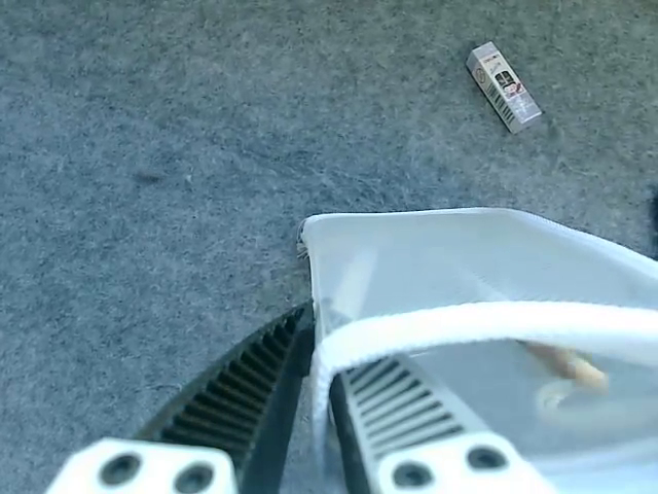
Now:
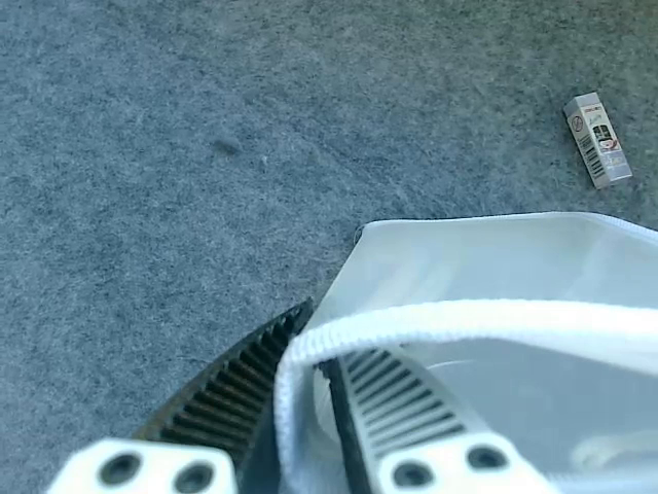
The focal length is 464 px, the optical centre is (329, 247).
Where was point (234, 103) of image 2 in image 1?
[149, 130]
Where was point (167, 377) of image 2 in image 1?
[137, 408]
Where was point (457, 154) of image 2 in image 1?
[373, 131]
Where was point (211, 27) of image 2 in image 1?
[111, 62]
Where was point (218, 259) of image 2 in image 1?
[164, 284]
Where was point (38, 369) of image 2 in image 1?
[12, 430]
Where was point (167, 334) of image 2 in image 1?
[129, 368]
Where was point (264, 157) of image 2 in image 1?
[188, 176]
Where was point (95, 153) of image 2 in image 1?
[24, 210]
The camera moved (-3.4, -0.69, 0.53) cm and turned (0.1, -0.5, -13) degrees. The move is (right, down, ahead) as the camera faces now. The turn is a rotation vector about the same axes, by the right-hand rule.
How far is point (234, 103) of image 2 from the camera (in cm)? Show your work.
Match in image 1: (149, 130)
Lens distortion: small
Without the rotation = (149, 130) rotated by (-0.1, 0.5, 13) degrees = (184, 94)
Parallax in x = 184 - 234 = -50 px
Pixels from centre = 184 - 329 = -145 px
Depth = (focal length * move right - pixels from centre * move ahead) / parallax = (464 * (-3.4) - (-145) * 0.53) / (-50) = (-1577.6 - (-76.85)) / (-50) = -1500.75 / (-50) = 30.0 cm
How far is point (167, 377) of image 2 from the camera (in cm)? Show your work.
Match in image 1: (137, 408)
Lens distortion: small
Without the rotation = (137, 408) rotated by (-0.1, 0.5, 13) degrees = (110, 362)
Parallax in x = 110 - 167 = -57 px
Pixels from centre = 110 - 329 = -219 px
Depth = (focal length * move right - pixels from centre * move ahead) / parallax = (464 * (-3.4) - (-219) * 0.53) / (-57) = (-1577.6 - (-116.07)) / (-57) = -1461.53 / (-57) = 25.6 cm
